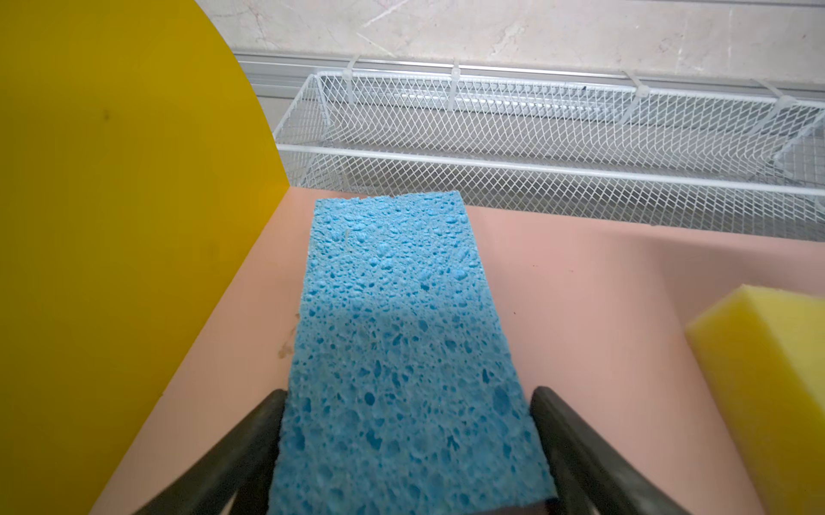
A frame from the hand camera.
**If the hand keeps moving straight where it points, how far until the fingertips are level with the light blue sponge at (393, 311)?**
1.7 centimeters

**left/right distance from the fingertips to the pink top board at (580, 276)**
7.9 centimeters right

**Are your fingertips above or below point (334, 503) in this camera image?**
above

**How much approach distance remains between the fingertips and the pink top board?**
5.2 centimeters

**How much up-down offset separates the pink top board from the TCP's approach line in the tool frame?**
1.5 centimeters up

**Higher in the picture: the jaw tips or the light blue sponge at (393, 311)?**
the light blue sponge at (393, 311)

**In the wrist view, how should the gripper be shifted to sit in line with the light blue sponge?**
0.6 centimeters left, then 2.5 centimeters up

